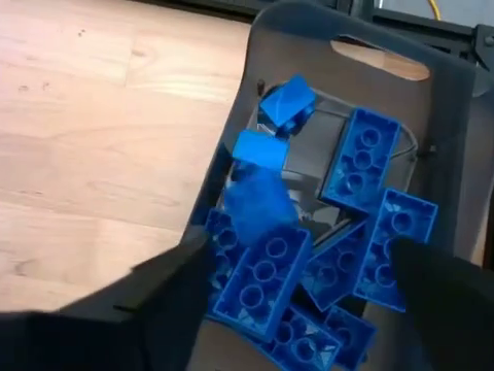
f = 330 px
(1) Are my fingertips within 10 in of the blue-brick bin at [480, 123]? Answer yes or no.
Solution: yes
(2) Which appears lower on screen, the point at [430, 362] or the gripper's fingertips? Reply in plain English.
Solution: In the photo, the point at [430, 362] appears lower than the gripper's fingertips.
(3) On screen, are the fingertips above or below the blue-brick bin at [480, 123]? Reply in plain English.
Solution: The fingertips appear below the blue-brick bin at [480, 123] in the photo.
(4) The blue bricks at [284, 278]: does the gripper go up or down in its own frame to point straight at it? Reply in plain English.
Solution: In the end effector's frame, the vertical direction toward the blue bricks at [284, 278] is down.
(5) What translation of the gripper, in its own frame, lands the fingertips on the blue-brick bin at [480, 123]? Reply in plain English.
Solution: The TCP reaches the blue-brick bin at [480, 123] after a tool-frame translation of 11.6 cm right, 2.1 cm up and 10.9 cm forward.
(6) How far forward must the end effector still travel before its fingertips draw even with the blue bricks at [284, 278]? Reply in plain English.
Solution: Along the tool axis, the blue bricks at [284, 278] sits beyond the tool tip by 5.4 cm.
